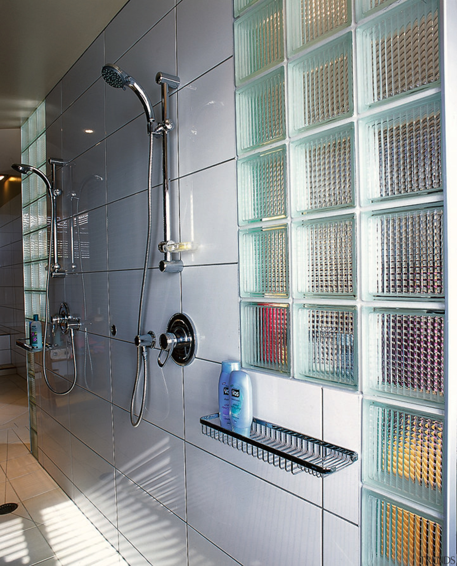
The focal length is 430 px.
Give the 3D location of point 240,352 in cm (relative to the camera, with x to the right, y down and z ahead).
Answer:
(3, 21, 126)

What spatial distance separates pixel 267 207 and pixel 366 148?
32cm

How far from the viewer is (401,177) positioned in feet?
2.82

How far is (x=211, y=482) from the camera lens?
1394 mm

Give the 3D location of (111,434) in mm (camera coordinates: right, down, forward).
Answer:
(-553, 716, 2018)

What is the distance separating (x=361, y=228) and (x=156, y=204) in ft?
2.99

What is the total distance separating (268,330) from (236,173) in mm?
463

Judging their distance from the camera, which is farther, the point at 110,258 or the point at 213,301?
the point at 110,258

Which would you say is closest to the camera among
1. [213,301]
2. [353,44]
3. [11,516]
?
[353,44]

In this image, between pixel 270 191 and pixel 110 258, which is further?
pixel 110 258

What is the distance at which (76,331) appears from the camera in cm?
234

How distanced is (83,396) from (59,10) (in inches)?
70.7

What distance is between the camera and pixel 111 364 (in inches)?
77.7

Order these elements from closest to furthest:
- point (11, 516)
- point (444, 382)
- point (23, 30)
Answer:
point (444, 382) < point (23, 30) < point (11, 516)

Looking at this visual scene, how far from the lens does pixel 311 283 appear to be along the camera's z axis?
1053 millimetres

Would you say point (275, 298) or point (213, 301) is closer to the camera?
point (275, 298)

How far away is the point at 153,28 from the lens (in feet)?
5.22

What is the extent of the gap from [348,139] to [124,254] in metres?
1.15

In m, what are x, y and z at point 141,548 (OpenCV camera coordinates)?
(-0.37, 1.12, 1.80)

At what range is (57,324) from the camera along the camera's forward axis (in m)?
2.46

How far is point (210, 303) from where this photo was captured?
1364 mm

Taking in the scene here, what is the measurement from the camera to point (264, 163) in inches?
46.3

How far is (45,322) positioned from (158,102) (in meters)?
1.60
